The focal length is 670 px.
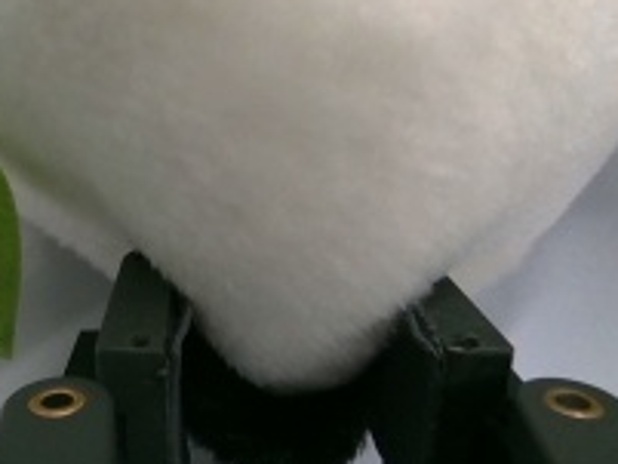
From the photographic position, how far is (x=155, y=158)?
0.080m

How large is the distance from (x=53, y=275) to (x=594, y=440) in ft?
0.289

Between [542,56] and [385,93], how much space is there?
38mm

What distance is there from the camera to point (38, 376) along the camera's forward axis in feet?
0.345

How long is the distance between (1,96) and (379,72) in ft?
0.157

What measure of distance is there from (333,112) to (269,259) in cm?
2.0

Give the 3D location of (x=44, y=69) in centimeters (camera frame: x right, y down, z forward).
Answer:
(-3.2, -2.0, 7.8)

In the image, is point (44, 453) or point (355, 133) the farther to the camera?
point (355, 133)

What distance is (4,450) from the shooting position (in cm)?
5.7

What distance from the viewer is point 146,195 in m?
0.083

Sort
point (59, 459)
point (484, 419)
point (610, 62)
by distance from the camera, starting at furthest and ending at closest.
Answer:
1. point (610, 62)
2. point (484, 419)
3. point (59, 459)

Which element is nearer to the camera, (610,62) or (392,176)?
(392,176)

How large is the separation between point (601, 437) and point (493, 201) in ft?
0.113

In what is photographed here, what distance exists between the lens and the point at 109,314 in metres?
0.079

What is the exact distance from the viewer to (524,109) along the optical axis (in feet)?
0.295

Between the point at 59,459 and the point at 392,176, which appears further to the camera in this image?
the point at 392,176

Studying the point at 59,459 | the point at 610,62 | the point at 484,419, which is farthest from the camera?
the point at 610,62

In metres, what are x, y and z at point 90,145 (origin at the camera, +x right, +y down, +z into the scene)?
(-0.028, -0.011, 0.082)

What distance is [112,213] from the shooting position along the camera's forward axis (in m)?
0.090

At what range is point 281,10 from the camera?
73 mm

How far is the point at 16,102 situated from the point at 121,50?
0.062ft

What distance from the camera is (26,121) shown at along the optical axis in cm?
8.4

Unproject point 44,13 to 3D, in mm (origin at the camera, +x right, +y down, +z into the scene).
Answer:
(-31, -25, 74)
